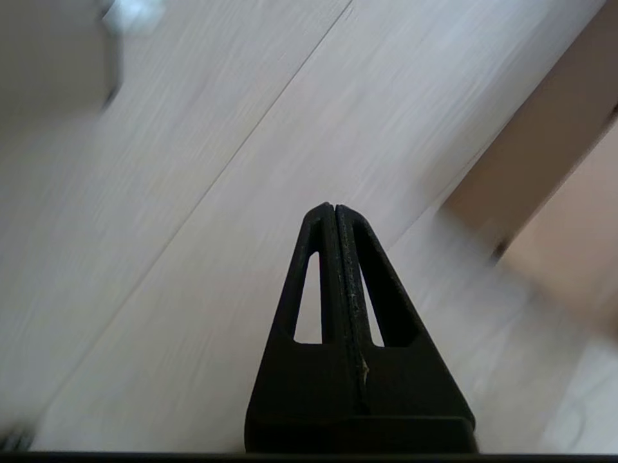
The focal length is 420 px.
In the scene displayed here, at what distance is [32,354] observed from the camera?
0.447 metres

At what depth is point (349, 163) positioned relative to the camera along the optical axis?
413 millimetres

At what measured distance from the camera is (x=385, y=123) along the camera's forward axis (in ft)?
1.320

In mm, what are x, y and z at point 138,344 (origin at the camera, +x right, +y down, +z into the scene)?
(-192, 127, 462)

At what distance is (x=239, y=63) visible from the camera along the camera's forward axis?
1.202 ft

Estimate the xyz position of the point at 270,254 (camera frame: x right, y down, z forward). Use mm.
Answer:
(-42, 25, 440)

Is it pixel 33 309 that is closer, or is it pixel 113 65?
pixel 113 65

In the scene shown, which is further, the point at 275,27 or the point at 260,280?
the point at 260,280

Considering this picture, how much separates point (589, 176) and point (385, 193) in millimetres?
223

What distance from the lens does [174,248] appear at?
16.66 inches

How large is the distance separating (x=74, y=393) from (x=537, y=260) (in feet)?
1.827

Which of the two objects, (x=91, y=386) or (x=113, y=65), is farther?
(x=91, y=386)

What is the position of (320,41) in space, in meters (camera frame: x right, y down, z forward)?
(0.010, -0.166, 0.368)

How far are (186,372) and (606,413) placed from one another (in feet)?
1.917

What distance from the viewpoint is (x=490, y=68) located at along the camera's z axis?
394 mm

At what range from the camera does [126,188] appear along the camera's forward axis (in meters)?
0.393

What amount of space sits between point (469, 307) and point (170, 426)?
397mm

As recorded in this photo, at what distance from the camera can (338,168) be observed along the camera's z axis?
41.4cm

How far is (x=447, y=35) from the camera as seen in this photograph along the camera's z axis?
37.8 cm

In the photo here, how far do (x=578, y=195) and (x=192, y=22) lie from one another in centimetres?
42.6

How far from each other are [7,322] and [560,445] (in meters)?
0.741
